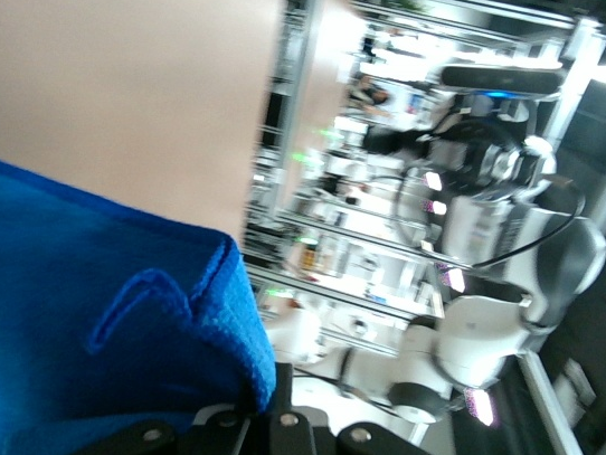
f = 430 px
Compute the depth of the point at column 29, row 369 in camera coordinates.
14.3 cm
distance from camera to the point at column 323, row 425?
12.9 cm
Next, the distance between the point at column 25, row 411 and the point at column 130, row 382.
3.9 cm
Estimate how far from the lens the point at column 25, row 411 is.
14.3 cm
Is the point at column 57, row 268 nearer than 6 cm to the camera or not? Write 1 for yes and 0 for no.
0
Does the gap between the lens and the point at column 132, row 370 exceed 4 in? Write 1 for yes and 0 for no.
1
